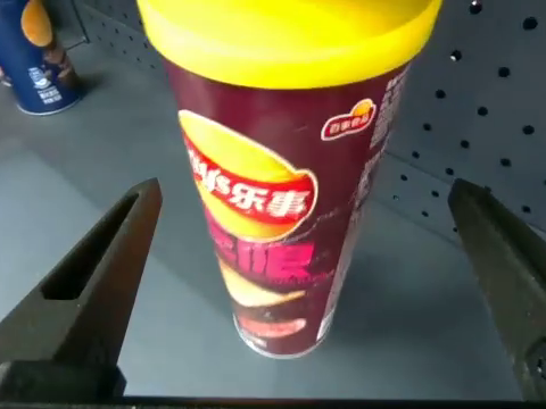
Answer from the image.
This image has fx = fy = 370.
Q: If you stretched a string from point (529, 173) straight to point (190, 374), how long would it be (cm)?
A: 24.1
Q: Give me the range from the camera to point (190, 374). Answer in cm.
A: 22.8
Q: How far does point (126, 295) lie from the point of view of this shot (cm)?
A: 9.6
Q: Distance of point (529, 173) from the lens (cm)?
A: 22.6
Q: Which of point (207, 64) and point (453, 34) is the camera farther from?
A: point (453, 34)
